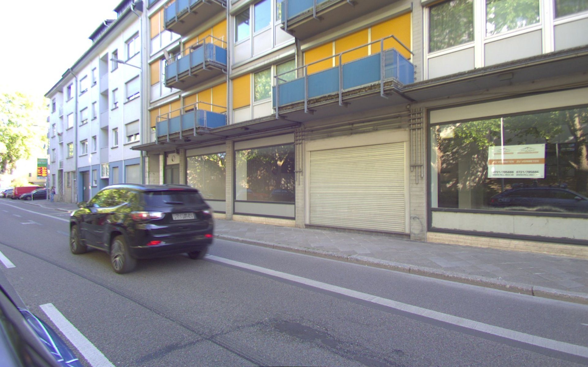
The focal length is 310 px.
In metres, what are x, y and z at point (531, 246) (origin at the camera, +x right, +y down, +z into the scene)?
(5.11, 1.31, 6.46)

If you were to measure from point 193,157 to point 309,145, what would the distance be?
7.39 metres

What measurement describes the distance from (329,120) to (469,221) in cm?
483

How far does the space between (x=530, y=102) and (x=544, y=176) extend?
1.53m

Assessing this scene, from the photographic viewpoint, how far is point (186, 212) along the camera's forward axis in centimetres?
474

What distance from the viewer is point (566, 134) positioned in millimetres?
9373

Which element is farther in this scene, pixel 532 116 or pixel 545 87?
pixel 532 116

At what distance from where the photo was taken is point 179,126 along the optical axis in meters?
13.1

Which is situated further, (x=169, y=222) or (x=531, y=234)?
(x=531, y=234)

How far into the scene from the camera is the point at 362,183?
910 cm

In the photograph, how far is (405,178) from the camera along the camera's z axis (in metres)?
8.22

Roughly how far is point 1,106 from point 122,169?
272 feet

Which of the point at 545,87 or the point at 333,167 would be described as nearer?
the point at 545,87

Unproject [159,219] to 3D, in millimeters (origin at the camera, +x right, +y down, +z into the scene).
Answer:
(-1973, 541, 4643)

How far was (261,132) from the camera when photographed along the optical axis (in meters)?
11.7

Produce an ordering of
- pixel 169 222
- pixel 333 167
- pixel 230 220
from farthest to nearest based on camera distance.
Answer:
1. pixel 333 167
2. pixel 230 220
3. pixel 169 222

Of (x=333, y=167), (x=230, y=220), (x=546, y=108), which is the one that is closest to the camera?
(x=230, y=220)

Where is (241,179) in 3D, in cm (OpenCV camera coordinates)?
(-211, -12, 1344)

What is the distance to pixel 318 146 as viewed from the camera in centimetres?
1014

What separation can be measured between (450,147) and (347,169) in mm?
5442

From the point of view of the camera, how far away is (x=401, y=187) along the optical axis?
8.28m

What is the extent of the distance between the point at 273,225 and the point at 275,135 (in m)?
3.29

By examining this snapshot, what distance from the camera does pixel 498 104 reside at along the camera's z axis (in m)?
6.83
